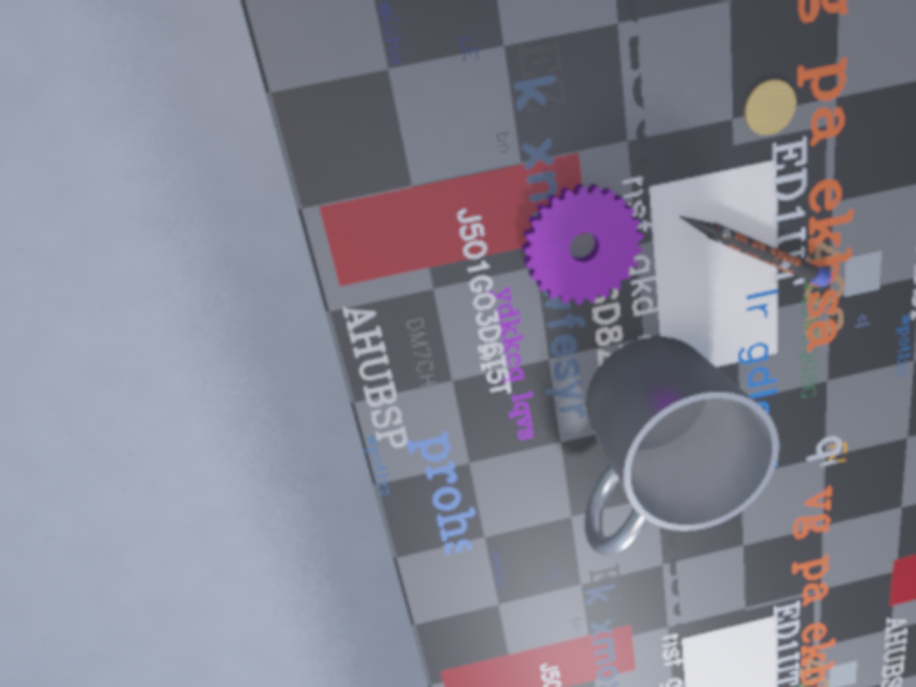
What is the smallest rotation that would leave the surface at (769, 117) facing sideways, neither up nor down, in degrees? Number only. 90
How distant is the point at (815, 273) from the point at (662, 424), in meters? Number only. 0.116
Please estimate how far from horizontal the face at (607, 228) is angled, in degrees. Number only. 1
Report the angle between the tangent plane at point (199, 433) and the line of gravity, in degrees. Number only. 90
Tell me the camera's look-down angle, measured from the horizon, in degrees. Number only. 65
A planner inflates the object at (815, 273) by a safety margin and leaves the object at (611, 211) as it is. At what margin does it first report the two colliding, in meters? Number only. 0.021
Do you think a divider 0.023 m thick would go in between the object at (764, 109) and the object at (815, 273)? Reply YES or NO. YES.
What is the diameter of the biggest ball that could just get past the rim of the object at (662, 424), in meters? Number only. 0.072
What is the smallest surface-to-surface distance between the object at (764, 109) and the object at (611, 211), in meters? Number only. 0.069
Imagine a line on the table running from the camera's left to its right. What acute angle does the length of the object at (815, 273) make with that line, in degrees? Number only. 23
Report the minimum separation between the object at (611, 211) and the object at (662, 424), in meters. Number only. 0.035
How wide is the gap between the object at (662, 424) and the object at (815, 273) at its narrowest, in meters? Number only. 0.056
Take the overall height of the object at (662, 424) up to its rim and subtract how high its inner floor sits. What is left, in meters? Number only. 0.070
